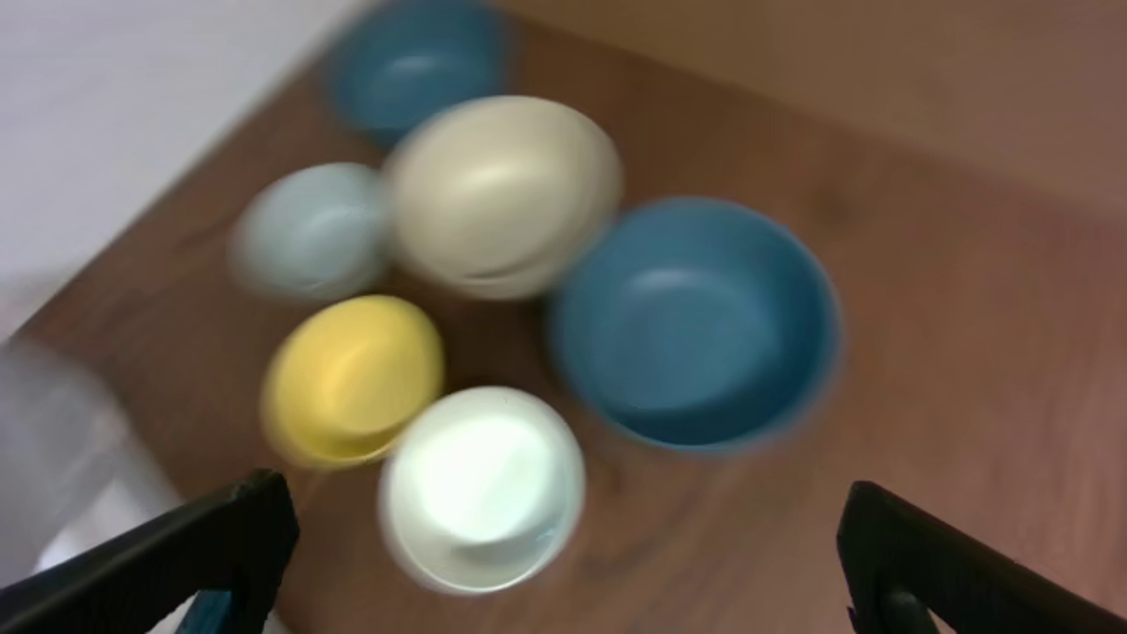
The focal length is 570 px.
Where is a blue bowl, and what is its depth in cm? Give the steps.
Pixel: (694, 333)
Edges: (606, 236), (792, 422)
Apparent size = √((792 - 606)² + (422 - 236)²) = 263 px
Physical size ≈ 17.3 cm
Depth = focal length · physical size / apparent size = 570 · 17.3 / 263 = 37.5 cm
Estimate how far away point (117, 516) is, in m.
0.417
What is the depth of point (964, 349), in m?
0.376
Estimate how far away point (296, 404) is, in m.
0.411
